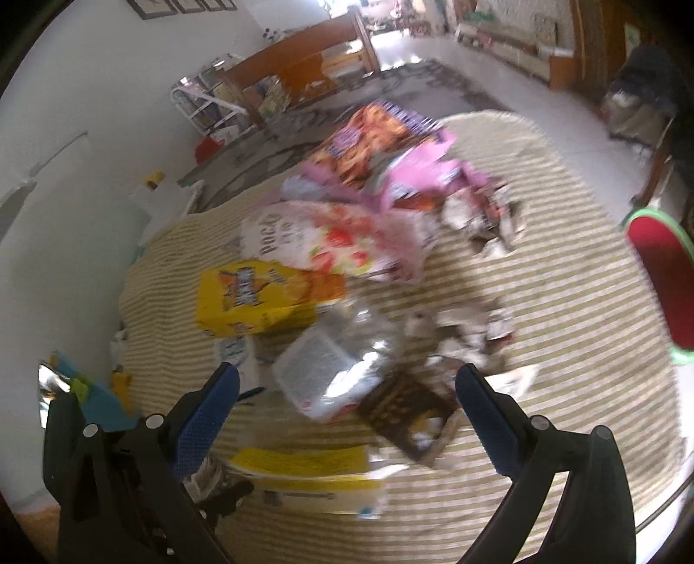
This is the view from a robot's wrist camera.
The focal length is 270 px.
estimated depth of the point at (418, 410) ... 16.3 cm
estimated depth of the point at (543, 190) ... 21.3 cm
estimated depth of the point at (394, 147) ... 19.1 cm
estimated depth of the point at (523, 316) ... 18.1 cm
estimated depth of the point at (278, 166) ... 43.0 cm
